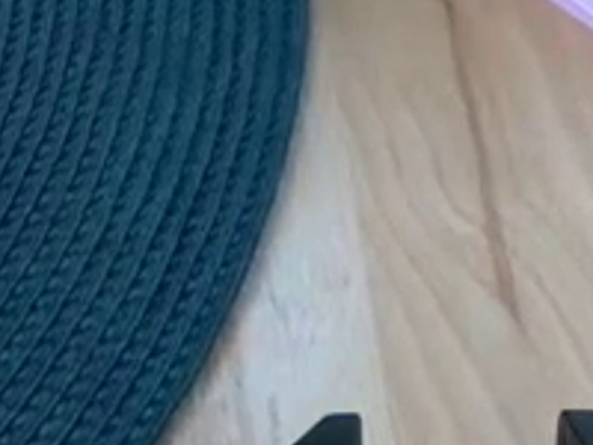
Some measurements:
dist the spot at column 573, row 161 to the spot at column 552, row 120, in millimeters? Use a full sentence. From the spot at column 573, row 161 to the spot at column 552, row 120 it is 11 mm.
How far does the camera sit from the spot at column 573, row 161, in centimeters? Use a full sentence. The camera sees the spot at column 573, row 161 at a depth of 18.3 cm.
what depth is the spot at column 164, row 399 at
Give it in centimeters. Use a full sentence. From where the picture was taken, the spot at column 164, row 399 is about 16.5 cm away.
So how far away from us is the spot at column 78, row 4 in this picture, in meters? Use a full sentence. The estimated depth of the spot at column 78, row 4 from the camera is 0.216 m.
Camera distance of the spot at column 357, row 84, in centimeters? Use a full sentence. Seen from the camera, the spot at column 357, row 84 lies at a depth of 19.8 cm.
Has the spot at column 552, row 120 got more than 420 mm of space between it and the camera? no
